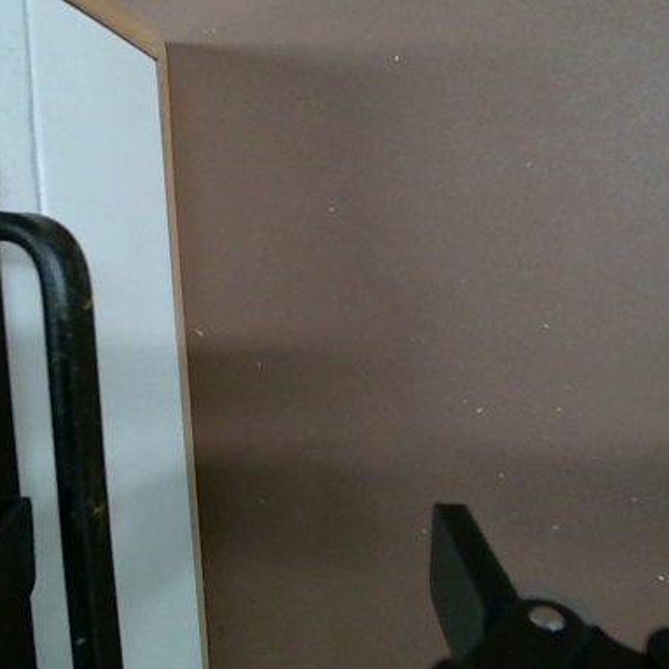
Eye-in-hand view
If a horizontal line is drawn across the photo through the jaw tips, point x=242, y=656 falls below it.
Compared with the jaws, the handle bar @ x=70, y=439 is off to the left.
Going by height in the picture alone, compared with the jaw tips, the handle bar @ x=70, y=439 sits higher.
